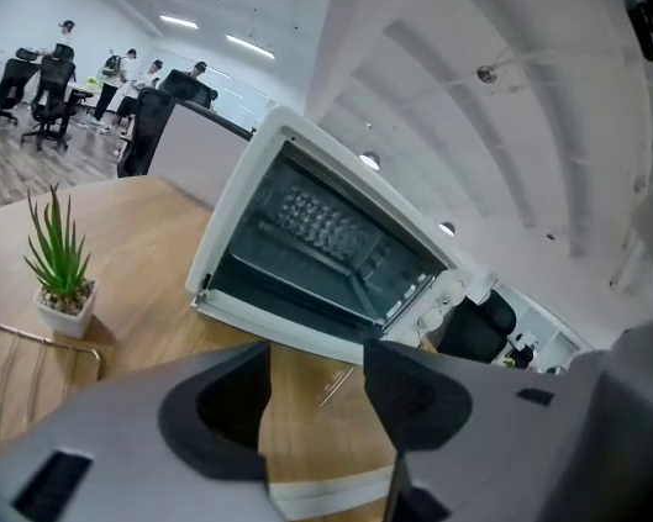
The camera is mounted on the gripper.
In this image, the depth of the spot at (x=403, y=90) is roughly 8.3 feet.
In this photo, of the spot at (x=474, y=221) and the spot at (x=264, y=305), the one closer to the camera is the spot at (x=264, y=305).
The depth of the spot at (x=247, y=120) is 11.5 feet.
